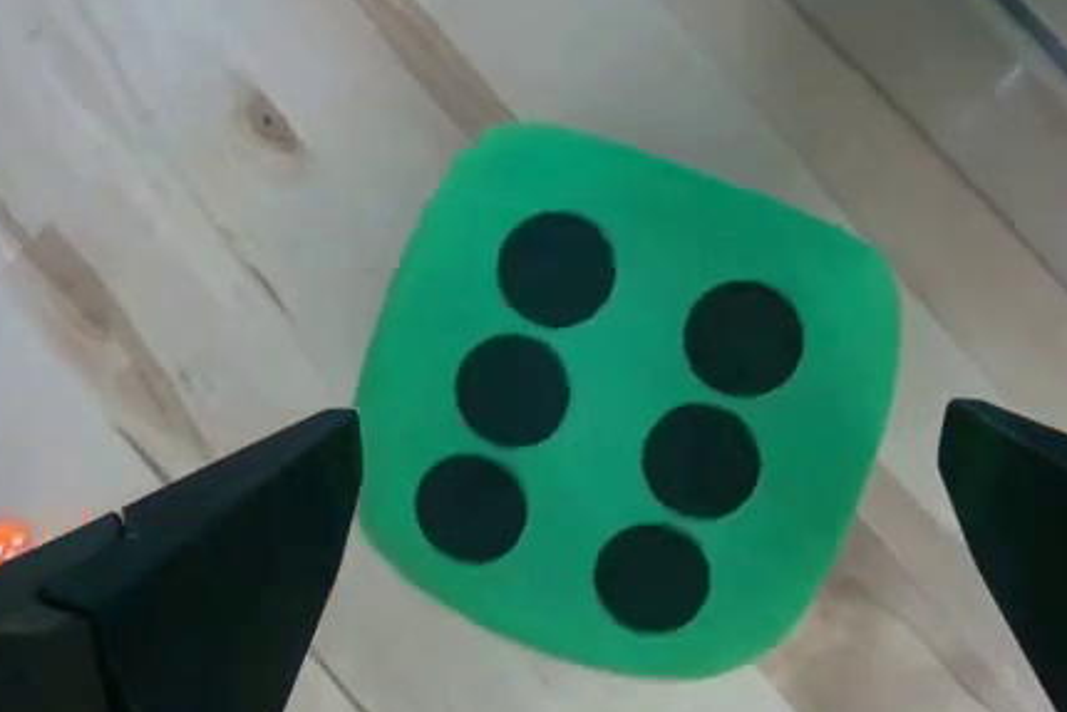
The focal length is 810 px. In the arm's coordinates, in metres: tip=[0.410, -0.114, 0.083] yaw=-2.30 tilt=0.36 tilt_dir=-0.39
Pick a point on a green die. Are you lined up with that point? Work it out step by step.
Green die: at (624, 400)
Where the gripper would land: (671, 442)
Offset right in the image ≈ -0.007 m
Offset up in the image ≈ 0.005 m
Image right, in the arm's axes = (cos(yaw), sin(yaw)) = (cos(-2.30), sin(-2.30)) = (-0.666, -0.746)
Image up, in the arm's axes = (-sin(yaw), cos(yaw)) = (0.746, -0.666)
Move = offset right * image right + offset up * image up = -0.007 * (-0.666, -0.746) + 0.005 * (0.746, -0.666) = (0.008, 0.002) m
New position = tip + move = (0.410, -0.114) + (0.008, 0.002) = (0.418, -0.112) m
Distance to move = sqrt(0.008^2 + 0.002^2) = 0.008 m
Lined up (within 0.02 m)? 0.008 < 0.02, so yes
